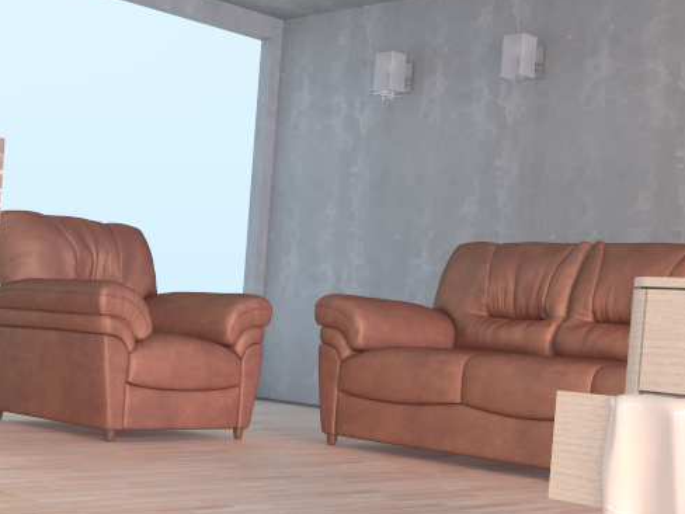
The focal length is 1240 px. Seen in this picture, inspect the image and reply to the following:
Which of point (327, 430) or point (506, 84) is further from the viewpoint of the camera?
point (506, 84)

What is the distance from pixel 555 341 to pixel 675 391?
3606 millimetres

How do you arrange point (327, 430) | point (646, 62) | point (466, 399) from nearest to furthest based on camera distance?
point (466, 399)
point (327, 430)
point (646, 62)

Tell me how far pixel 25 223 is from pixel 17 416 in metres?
0.90

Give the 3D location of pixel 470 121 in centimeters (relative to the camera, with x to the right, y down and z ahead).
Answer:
(71, -75, 717)

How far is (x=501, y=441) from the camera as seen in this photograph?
4743mm

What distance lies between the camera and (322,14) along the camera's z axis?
315 inches

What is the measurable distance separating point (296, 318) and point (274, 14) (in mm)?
1943

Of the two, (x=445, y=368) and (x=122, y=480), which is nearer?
(x=122, y=480)

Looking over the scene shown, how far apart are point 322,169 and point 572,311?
284cm

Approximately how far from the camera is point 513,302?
5634mm

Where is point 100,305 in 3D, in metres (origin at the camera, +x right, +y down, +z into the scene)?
(-0.92, 0.18, 4.68)

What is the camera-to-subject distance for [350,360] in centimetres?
527

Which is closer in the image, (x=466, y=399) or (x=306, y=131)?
(x=466, y=399)

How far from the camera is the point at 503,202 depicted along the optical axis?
6967 millimetres

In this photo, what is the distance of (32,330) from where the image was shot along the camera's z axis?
5.00 metres

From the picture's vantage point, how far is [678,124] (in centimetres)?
634

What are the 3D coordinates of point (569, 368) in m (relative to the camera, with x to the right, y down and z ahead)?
(0.82, 0.41, 4.60)

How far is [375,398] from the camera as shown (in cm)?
516

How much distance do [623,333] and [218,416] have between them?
1.68m

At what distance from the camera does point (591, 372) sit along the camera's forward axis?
179 inches

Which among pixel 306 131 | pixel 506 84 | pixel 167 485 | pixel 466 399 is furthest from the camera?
pixel 306 131

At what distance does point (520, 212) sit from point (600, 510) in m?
3.14
